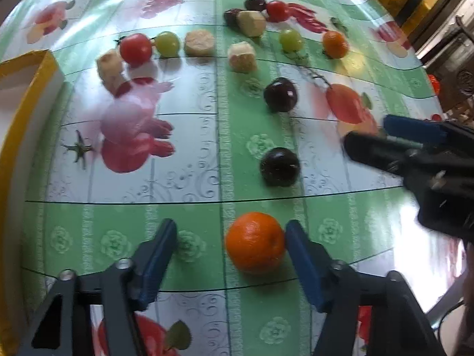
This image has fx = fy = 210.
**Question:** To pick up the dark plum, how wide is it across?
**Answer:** 28 mm.

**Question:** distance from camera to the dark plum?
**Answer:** 131 mm.

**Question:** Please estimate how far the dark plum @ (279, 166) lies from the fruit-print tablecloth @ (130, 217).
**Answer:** 103 mm.

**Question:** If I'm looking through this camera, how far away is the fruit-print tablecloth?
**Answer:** 126 mm.

